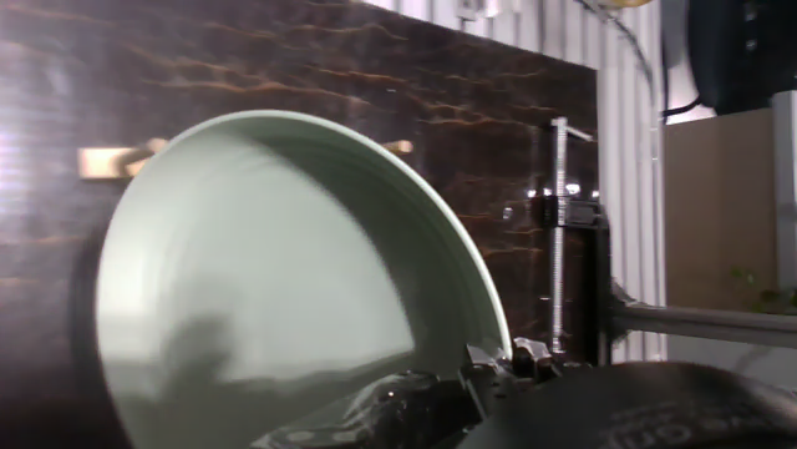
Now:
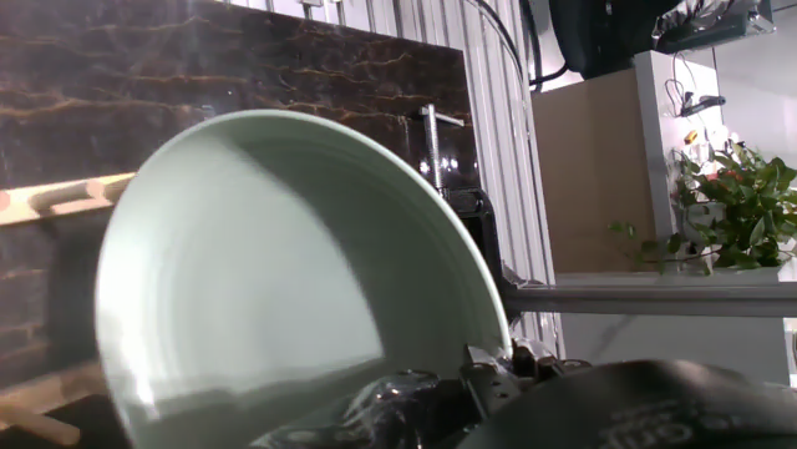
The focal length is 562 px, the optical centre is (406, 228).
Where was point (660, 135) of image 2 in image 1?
[793, 180]
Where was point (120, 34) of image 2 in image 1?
[314, 33]
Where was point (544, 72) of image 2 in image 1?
[672, 106]
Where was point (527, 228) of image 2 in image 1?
[642, 250]
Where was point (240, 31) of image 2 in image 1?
[406, 38]
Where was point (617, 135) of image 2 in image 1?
[747, 175]
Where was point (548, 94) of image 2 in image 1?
[675, 127]
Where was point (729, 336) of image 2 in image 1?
out of view
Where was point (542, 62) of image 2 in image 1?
[670, 96]
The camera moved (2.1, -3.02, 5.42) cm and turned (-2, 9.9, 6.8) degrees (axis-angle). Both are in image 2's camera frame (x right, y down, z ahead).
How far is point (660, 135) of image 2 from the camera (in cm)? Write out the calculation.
In image 1: (793, 180)
Lens distortion: small
Without the rotation = (793, 180) rotated by (2, -9.9, -6.8) degrees = (657, 129)
Parallax in y = 129 - 135 = -6 px, too small to triangulate
Estimated depth ≈ 185.5 cm
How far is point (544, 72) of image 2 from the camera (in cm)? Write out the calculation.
In image 1: (672, 106)
Lens distortion: small
Without the rotation = (672, 106) rotated by (2, -9.9, -6.8) degrees = (547, 70)
Parallax in x = 547 - 544 = 3 px, too small to triangulate
Estimated depth ≈ 233.4 cm
